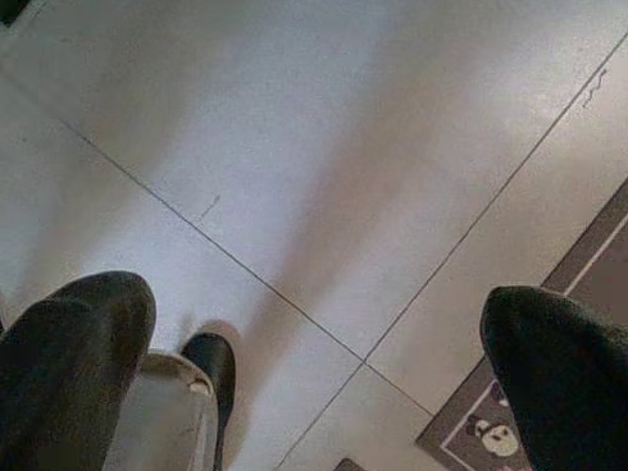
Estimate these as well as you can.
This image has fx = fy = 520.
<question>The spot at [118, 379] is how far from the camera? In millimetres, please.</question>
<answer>82mm.</answer>
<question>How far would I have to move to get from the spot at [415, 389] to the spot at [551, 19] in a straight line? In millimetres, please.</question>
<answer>454mm.</answer>
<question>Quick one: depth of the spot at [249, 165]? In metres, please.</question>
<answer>0.608m.</answer>
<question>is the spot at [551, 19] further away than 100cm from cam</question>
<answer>No.</answer>
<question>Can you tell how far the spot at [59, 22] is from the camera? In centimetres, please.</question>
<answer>59.9cm.</answer>
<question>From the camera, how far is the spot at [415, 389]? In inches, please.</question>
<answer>24.1in.</answer>
